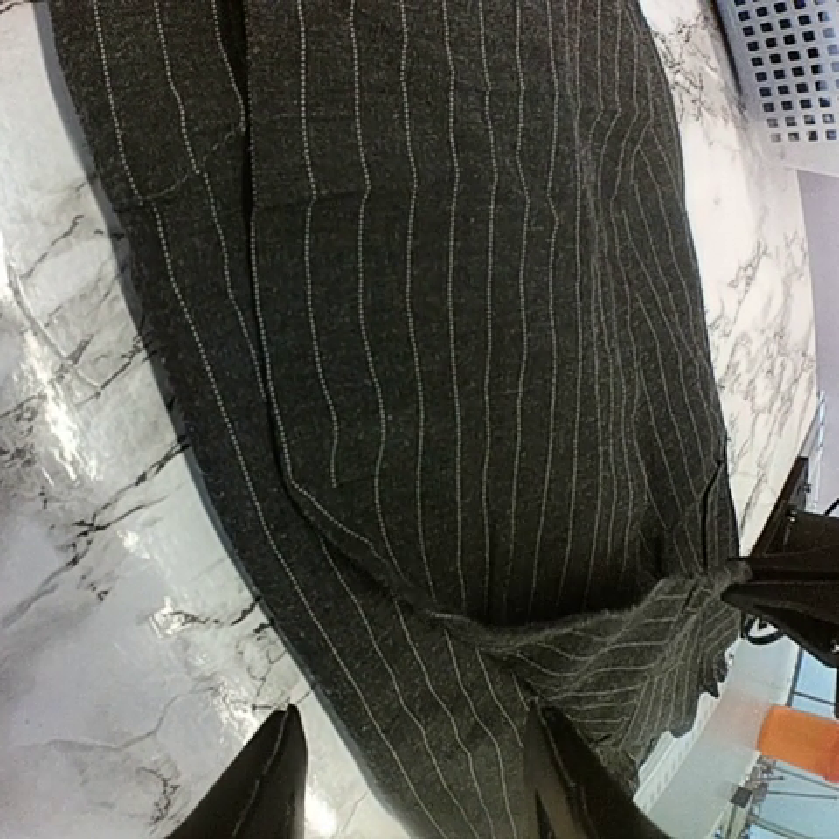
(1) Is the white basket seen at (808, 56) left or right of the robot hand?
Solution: right
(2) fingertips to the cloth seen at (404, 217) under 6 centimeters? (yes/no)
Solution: no
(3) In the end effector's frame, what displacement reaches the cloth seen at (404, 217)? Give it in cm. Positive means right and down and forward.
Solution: (-0.2, -7.8, 7.1)
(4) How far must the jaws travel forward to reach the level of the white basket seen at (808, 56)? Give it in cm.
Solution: 25.9
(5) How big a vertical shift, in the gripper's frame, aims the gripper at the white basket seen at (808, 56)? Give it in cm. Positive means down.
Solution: -18.8
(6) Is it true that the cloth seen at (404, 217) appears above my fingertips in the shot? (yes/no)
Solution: yes
